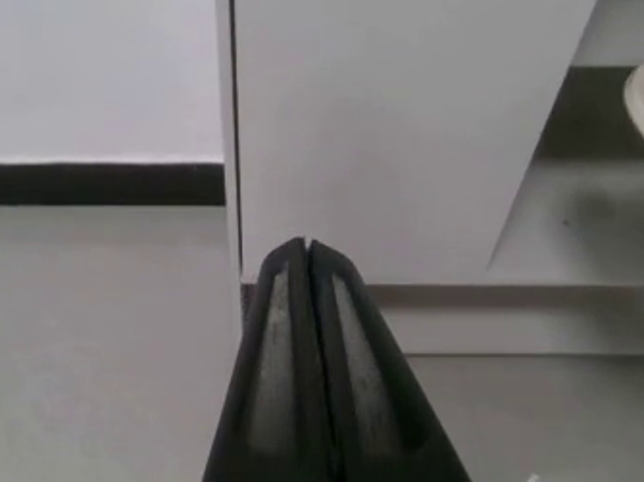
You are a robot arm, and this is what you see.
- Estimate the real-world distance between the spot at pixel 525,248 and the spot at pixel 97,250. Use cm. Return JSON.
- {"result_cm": 45.3}
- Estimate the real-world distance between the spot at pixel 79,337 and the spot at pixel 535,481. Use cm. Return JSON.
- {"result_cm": 46.3}
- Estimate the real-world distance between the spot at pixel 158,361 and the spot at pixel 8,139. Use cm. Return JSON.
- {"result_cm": 30.5}
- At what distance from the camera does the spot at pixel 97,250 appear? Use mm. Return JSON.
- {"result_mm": 698}
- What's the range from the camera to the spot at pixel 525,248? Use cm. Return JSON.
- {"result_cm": 59.4}
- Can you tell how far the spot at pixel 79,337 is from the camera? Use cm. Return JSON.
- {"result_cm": 62.6}
